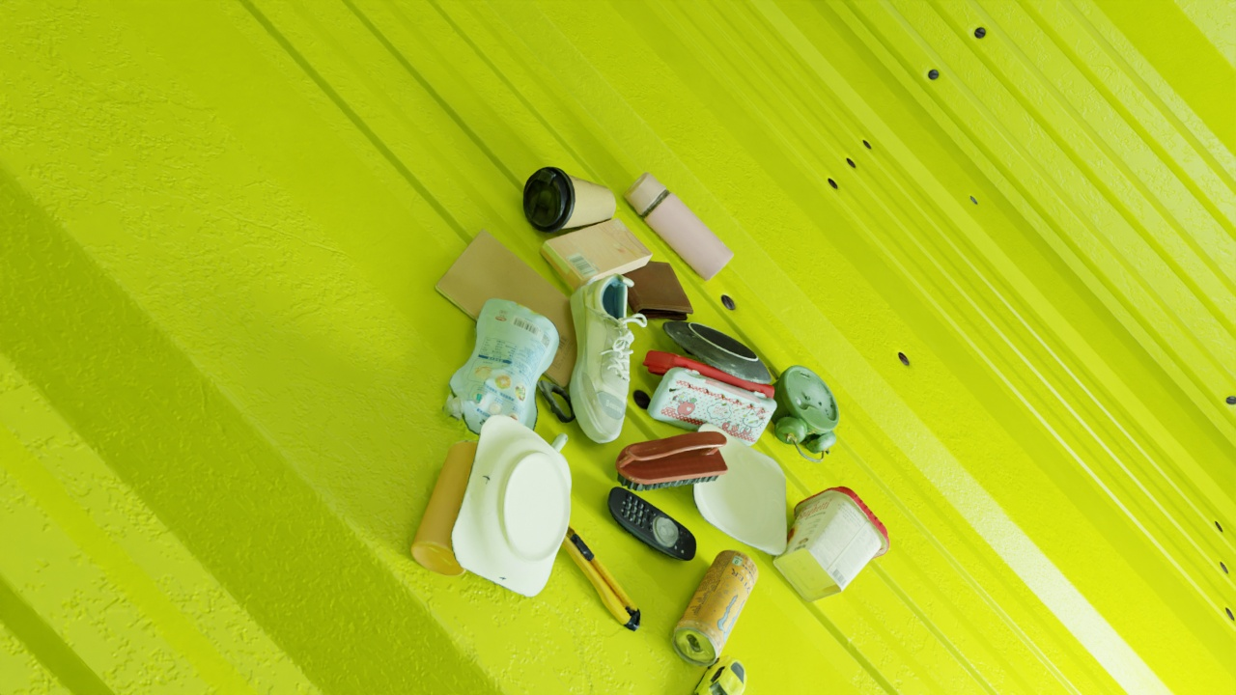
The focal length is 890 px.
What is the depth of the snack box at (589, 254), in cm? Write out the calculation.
Edges: (552, 267), (638, 239)
Actual size ≈ 13.2 cm
Size in the image = √((638 - 552)² + (267 - 239)²) = 90 px
Depth = focal length × actual size / size in the image = 890 × 13.2 / 90 = 130.5 cm
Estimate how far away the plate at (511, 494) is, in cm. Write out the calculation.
Edges: (536, 433), (493, 583)
Actual size ≈ 16.1 cm
Size in the image = √((536 - 493)² + (583 - 433)²) = 156 px
Depth = focal length × actual size / size in the image = 890 × 16.1 / 156 = 91.9 cm
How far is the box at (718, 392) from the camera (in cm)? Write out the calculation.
Edges: (643, 364), (777, 405)
Actual size ≈ 19.7 cm
Size in the image = √((777 - 643)² + (405 - 364)²) = 140 px
Depth = focal length × actual size / size in the image = 890 × 19.7 / 140 = 125.2 cm
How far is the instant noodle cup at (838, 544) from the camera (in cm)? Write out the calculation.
Edges: (784, 578), (867, 505)
Actual size ≈ 14.9 cm
Size in the image = √((867 - 784)² + (578 - 505)²) = 111 px
Depth = focal length × actual size / size in the image = 890 × 14.9 / 111 = 119.5 cm
